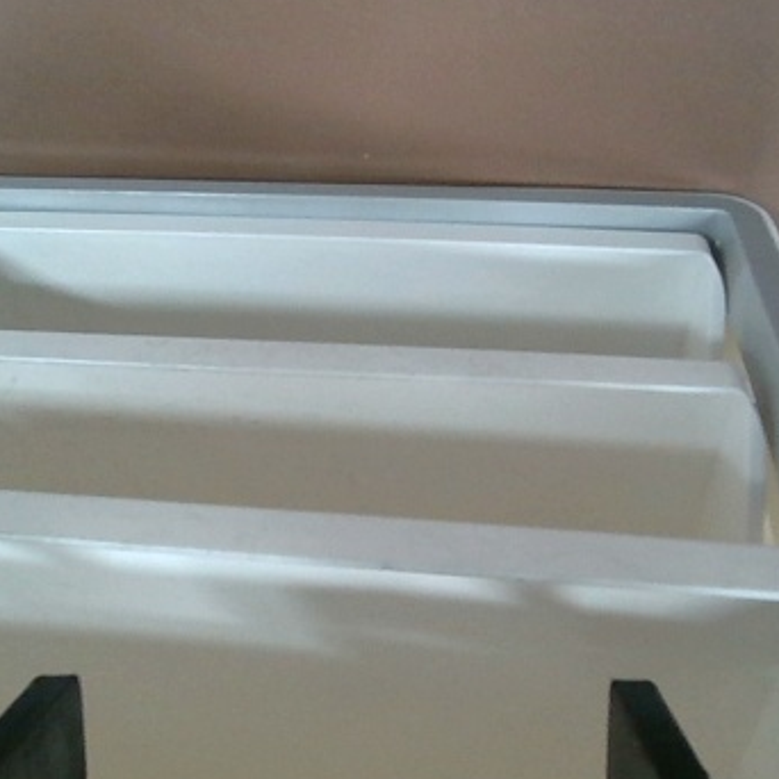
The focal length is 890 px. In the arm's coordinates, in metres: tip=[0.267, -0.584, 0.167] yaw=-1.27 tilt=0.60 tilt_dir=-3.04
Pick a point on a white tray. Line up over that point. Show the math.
White tray: pixel (449, 436)
Going straight down, the gripper lands at: (363, 647)
Error right in the image ~ 0.011 m
Error up in the image ~ 0.000 m
Image right, in the arm's axes = (cos(yaw), sin(yaw)) = (cos(-1.27), sin(-1.27)) = (0.296, -0.955)
Image up, in the arm's axes = (-sin(yaw), cos(yaw)) = (0.955, 0.296)
Move = error right * image right + error up * image up = 0.011 * (0.296, -0.955) + 0.000 * (0.955, 0.296) = (0.003, -0.011) m
Goal = tip + move = (0.267, -0.584) + (0.003, -0.011) = (0.270, -0.595) m
Distance to move = sqrt(0.003**2 + (-0.011)**2) = 0.011 m
Lined up to begin with (within 0.02 m)? 0.011 < 0.02, so yes
